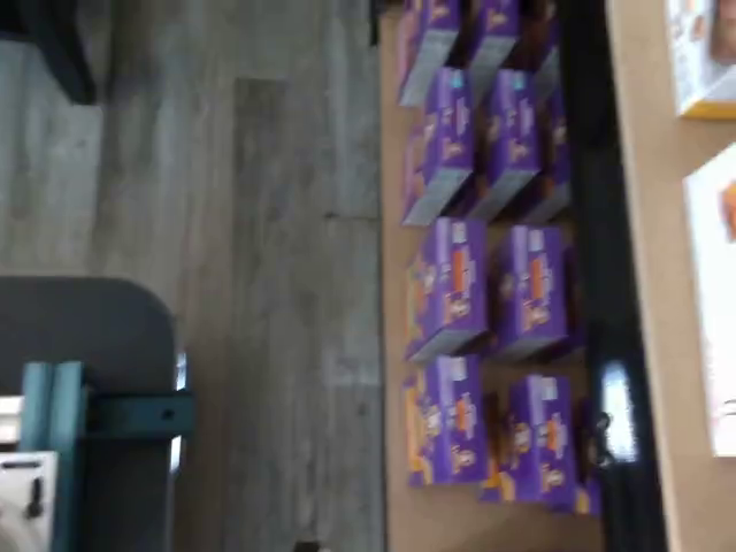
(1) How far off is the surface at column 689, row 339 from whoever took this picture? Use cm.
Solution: approximately 33.3 cm
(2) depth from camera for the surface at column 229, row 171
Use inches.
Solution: approximately 42.9 in
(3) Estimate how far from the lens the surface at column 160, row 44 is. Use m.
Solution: approximately 1.135 m
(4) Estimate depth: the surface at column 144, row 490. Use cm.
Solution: approximately 64.1 cm
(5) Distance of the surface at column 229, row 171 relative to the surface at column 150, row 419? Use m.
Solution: approximately 0.557 m
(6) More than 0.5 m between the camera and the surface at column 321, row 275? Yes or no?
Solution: yes
